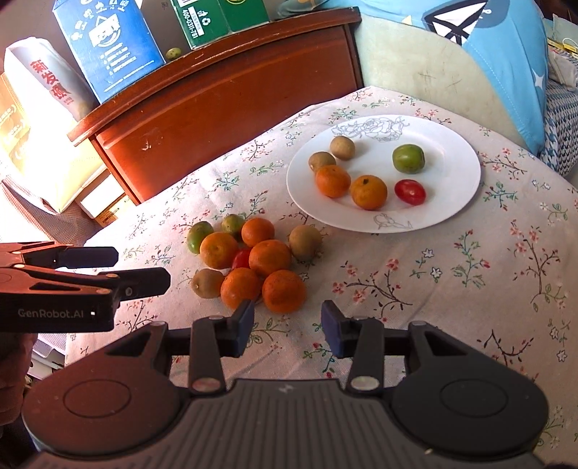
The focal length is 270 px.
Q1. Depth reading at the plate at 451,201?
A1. 19.2 centimetres

